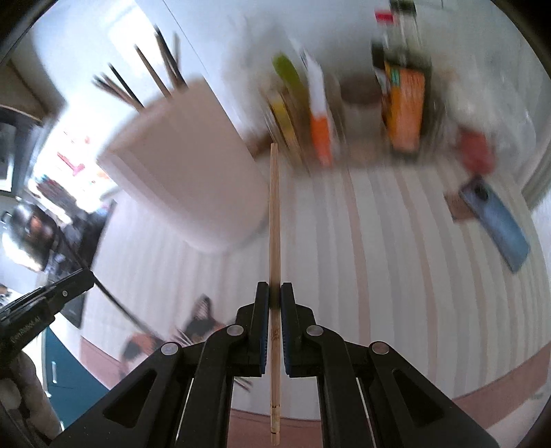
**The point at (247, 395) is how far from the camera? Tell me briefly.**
Depth: 18.8 centimeters.

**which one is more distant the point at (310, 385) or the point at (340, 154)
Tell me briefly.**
The point at (340, 154), I'd say.

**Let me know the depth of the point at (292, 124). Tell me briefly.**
Estimated at 27.1 centimeters.

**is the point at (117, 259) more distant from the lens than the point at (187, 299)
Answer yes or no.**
Yes.

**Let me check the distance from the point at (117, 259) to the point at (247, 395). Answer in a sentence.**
That's roughly 37.3 centimeters.

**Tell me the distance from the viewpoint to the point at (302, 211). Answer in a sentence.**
I'd estimate 27.2 centimeters.

